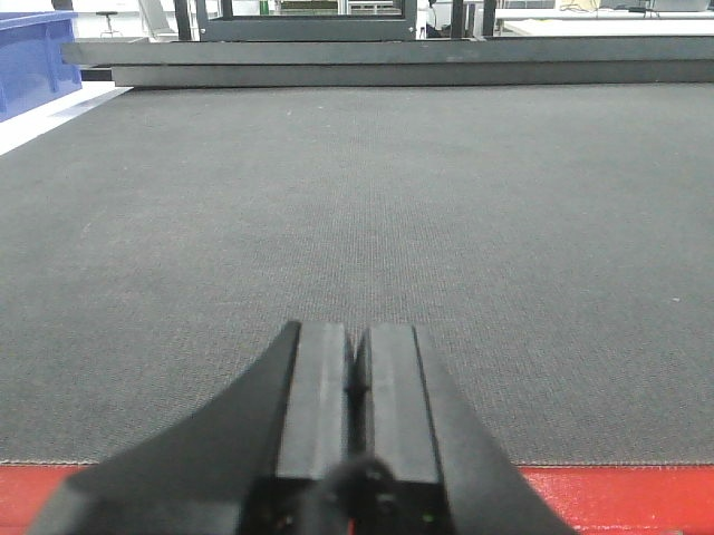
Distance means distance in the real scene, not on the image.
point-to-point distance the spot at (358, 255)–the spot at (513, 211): 165 mm
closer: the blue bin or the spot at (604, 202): the spot at (604, 202)
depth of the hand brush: can't see any hand brush
